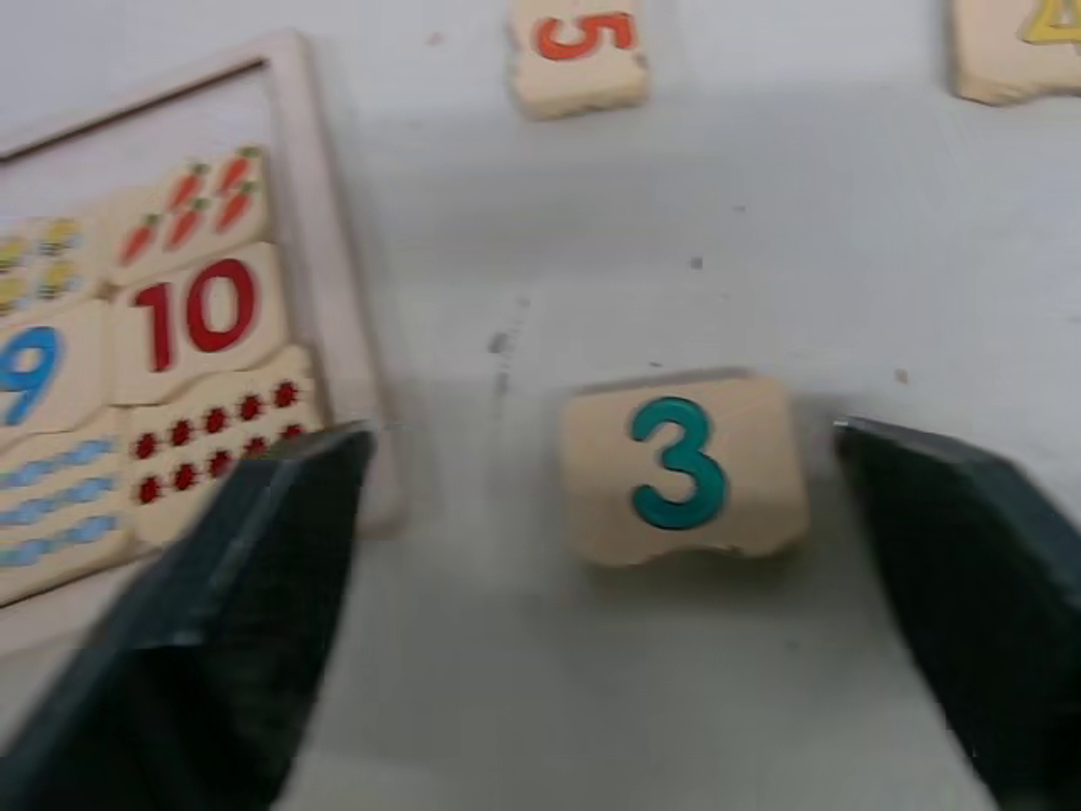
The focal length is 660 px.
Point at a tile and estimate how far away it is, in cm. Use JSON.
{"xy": [688, 465], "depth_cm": 10.0}
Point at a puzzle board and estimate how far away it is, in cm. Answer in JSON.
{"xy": [174, 320], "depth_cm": 12.7}
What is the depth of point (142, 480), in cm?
11.5
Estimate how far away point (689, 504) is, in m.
0.098
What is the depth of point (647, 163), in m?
0.128
